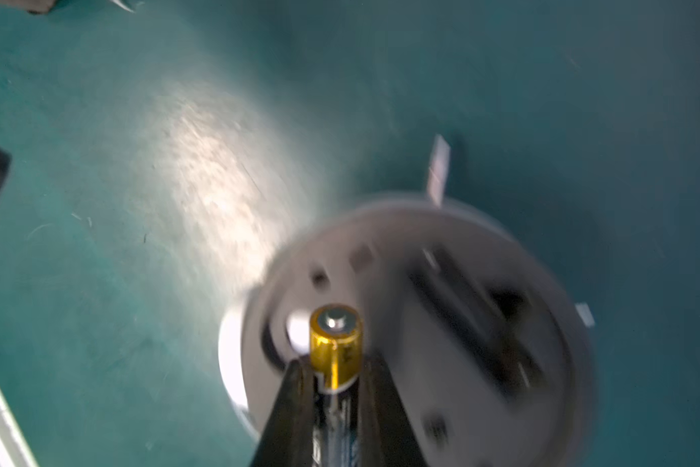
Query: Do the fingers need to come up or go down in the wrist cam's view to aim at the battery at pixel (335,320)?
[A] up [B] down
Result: [A] up
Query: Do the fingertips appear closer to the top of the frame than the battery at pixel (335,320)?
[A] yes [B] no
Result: [B] no
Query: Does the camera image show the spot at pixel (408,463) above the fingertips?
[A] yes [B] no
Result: [B] no
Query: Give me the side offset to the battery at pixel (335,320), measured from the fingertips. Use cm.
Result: Right by 0.2 cm
